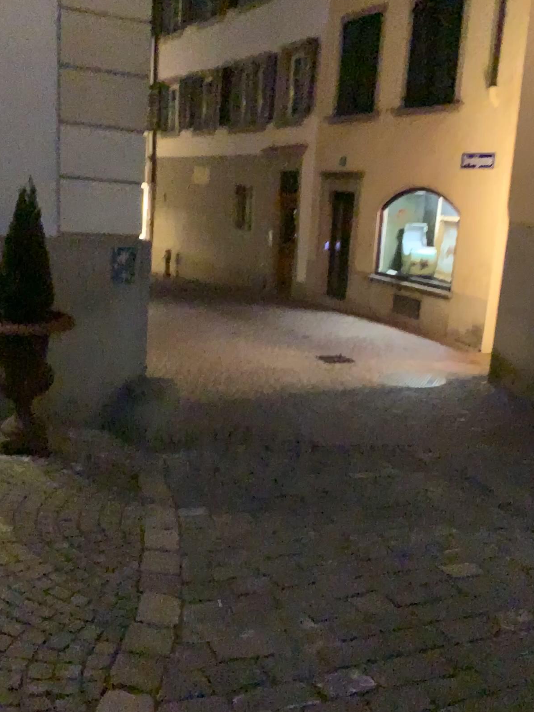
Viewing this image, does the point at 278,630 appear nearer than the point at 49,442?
Yes

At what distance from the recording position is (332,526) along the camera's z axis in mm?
3448

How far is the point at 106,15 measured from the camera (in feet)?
13.5

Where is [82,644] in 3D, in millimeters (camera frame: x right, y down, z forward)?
(-584, 915, 2307)

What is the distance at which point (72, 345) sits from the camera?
4502 mm

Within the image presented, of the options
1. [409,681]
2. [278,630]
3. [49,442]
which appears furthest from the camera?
[49,442]

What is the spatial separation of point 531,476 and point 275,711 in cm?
275

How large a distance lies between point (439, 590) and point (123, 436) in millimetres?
2312

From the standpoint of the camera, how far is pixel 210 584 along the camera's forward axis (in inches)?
111

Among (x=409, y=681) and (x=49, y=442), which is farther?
(x=49, y=442)

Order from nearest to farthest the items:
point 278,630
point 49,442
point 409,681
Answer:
1. point 409,681
2. point 278,630
3. point 49,442

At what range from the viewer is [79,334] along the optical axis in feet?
14.7

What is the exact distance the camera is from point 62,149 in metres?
4.20

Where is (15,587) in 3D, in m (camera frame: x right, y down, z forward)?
(-0.89, 0.81, 2.56)

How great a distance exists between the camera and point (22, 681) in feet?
6.86

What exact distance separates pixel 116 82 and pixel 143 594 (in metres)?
3.00

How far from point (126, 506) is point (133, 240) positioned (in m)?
1.83

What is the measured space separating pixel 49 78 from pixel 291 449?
2.69m

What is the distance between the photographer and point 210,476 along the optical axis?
404cm

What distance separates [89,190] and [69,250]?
1.28 feet

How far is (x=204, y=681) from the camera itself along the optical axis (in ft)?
7.32

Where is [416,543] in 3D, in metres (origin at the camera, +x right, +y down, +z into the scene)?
(0.69, 0.86, 3.31)
